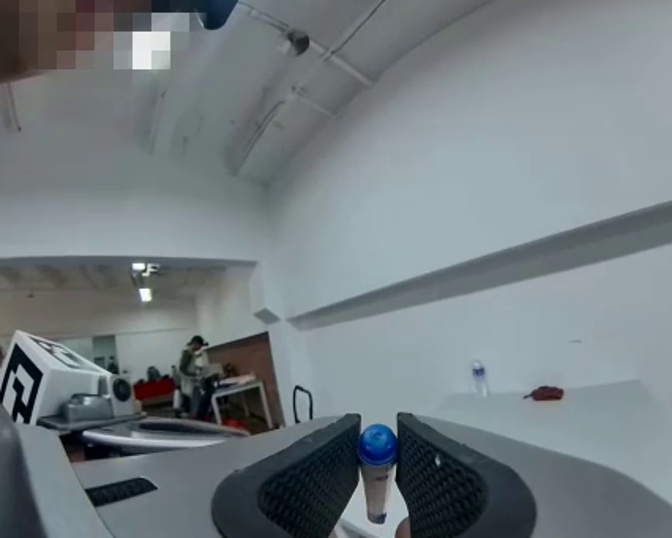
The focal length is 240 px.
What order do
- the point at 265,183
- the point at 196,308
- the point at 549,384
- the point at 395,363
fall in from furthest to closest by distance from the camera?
the point at 196,308, the point at 265,183, the point at 395,363, the point at 549,384

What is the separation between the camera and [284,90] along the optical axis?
123.4cm

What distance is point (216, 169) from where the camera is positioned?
1714 millimetres

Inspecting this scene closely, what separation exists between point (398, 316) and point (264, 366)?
176.4cm

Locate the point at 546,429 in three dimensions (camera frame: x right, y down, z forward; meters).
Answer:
(0.546, 0.415, 0.392)

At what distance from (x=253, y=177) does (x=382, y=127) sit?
1.178 m

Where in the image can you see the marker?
(377, 469)

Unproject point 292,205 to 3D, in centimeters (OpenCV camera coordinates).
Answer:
(-30.0, -43.5, 164.4)

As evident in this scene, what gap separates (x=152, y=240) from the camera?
4.446 ft

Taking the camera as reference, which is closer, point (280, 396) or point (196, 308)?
point (280, 396)

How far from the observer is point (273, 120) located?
4.519ft

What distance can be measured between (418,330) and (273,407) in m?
1.953

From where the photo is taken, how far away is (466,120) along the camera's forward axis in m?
0.773

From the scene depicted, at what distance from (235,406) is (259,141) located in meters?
3.239

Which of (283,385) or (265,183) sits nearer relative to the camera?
(283,385)

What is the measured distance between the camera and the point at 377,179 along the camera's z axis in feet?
3.567

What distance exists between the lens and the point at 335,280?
1282 millimetres

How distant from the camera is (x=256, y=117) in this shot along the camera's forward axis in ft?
4.827
